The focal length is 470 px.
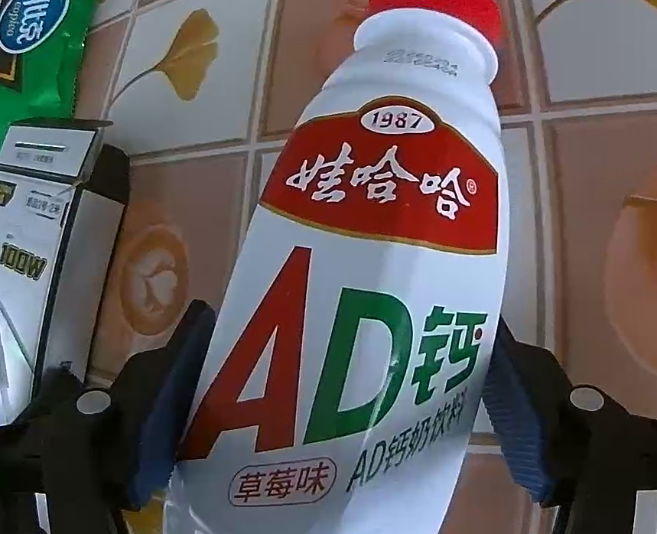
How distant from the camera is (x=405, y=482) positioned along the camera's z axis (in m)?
0.08

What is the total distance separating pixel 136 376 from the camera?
8.6 centimetres

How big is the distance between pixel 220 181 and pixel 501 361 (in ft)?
0.39

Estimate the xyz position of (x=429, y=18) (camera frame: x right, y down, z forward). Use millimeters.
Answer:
(25, -60, 101)

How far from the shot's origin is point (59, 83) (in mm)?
219

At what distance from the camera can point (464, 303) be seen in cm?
8.7

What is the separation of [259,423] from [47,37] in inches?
10.34

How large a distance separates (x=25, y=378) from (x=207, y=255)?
3.87 inches

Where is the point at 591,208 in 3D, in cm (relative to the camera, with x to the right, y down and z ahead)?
(7.2, -1.4, 11.3)

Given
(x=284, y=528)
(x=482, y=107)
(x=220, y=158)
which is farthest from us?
(x=220, y=158)

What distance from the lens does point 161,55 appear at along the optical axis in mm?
197

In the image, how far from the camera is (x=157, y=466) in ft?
0.25

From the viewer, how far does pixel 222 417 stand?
0.08m

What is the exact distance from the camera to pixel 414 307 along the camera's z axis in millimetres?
81

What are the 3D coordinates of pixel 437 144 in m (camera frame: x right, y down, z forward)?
(0.022, -0.024, 0.088)

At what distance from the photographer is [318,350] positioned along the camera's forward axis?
7.9cm

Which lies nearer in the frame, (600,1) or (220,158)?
(600,1)

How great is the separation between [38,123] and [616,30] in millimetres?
241

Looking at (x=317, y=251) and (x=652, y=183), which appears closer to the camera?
(x=317, y=251)

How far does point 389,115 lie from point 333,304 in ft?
0.13

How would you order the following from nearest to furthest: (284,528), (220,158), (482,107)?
(284,528), (482,107), (220,158)

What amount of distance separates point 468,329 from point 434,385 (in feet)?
0.04
